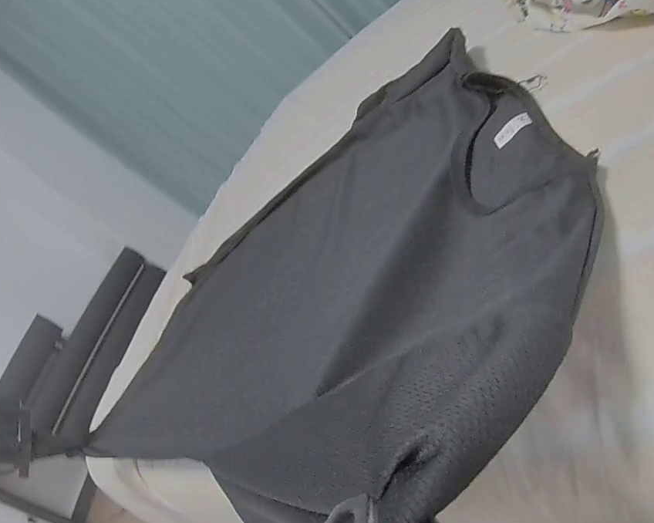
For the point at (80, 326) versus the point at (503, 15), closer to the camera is the point at (503, 15).
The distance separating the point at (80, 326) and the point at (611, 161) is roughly 239 centimetres.
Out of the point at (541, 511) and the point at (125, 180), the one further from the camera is the point at (125, 180).
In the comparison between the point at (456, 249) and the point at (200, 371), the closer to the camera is the point at (456, 249).
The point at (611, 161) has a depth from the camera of 19 centimetres.
